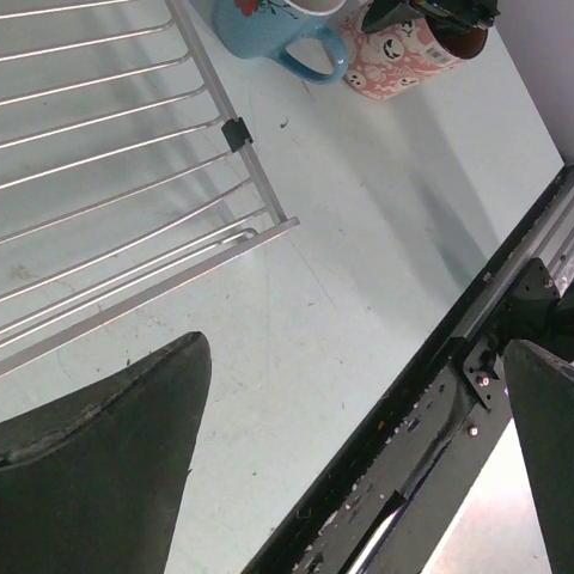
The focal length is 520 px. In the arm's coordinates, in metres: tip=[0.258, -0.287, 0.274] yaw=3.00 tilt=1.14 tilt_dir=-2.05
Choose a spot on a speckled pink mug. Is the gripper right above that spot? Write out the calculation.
Speckled pink mug: pixel (397, 56)
Where the gripper would land: (138, 360)
Error right in the picture ~ 0.177 m
Error up in the picture ~ 0.260 m
Picture right, in the arm's axes = (cos(yaw), sin(yaw)) = (cos(3.00), sin(3.00)) = (-0.990, 0.141)
Picture up, in the arm's axes = (-sin(yaw), cos(yaw)) = (-0.141, -0.990)
Move = error right * picture right + error up * picture up = 0.177 * (-0.990, 0.141) + 0.260 * (-0.141, -0.990) = (-0.212, -0.232) m
New position = tip + move = (0.258, -0.287) + (-0.212, -0.232) = (0.046, -0.519) m
Distance to move = sqrt((-0.212)**2 + (-0.232)**2) = 0.314 m
Lined up (within 0.02 m)? 0.314 >= 0.02, so no
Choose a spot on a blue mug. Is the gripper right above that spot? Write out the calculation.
Blue mug: pixel (261, 29)
Where the gripper would land: (138, 360)
Error right in the picture ~ 0.056 m
Error up in the picture ~ 0.243 m
Picture right, in the arm's axes = (cos(yaw), sin(yaw)) = (cos(3.00), sin(3.00)) = (-0.990, 0.141)
Picture up, in the arm's axes = (-sin(yaw), cos(yaw)) = (-0.141, -0.990)
Move = error right * picture right + error up * picture up = 0.056 * (-0.990, 0.141) + 0.243 * (-0.141, -0.990) = (-0.090, -0.233) m
New position = tip + move = (0.258, -0.287) + (-0.090, -0.233) = (0.168, -0.520) m
Distance to move = sqrt((-0.090)**2 + (-0.233)**2) = 0.250 m
Lined up (within 0.02 m)? 0.250 >= 0.02, so no
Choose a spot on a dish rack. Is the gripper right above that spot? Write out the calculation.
Dish rack: pixel (53, 142)
Where the gripper would land: (138, 360)
Error right in the picture ~ -0.064 m
Error up in the picture ~ 0.146 m
Picture right, in the arm's axes = (cos(yaw), sin(yaw)) = (cos(3.00), sin(3.00)) = (-0.990, 0.141)
Picture up, in the arm's axes = (-sin(yaw), cos(yaw)) = (-0.141, -0.990)
Move = error right * picture right + error up * picture up = -0.064 * (-0.990, 0.141) + 0.146 * (-0.141, -0.990) = (0.043, -0.154) m
New position = tip + move = (0.258, -0.287) + (0.043, -0.154) = (0.301, -0.441) m
Distance to move = sqrt(0.043**2 + (-0.154)**2) = 0.160 m
Lined up (within 0.02 m)? 0.160 >= 0.02, so no
